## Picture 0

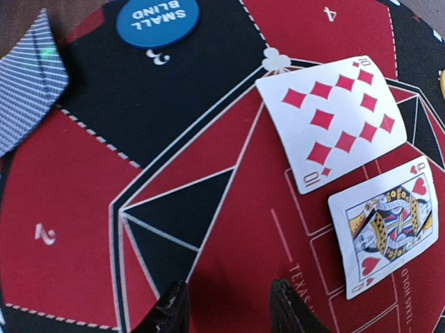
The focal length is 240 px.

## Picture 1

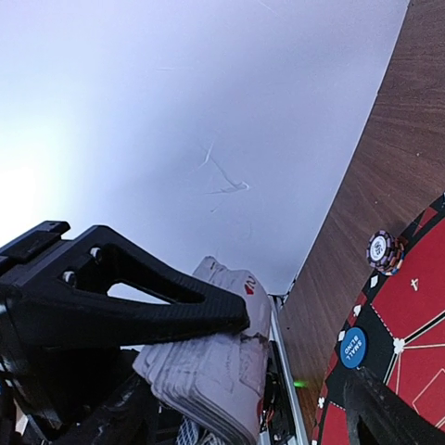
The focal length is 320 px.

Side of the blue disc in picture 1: right.
